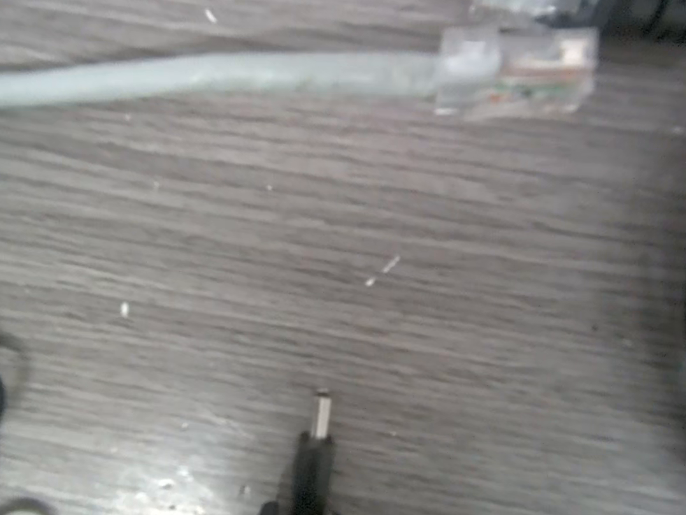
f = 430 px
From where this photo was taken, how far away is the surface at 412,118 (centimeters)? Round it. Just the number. 9
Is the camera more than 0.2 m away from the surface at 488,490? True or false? False
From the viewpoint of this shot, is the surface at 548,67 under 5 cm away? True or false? False
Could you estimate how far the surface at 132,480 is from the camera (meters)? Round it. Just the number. 0.09
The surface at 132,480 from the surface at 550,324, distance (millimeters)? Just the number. 99
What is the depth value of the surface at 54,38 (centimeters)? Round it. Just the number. 9
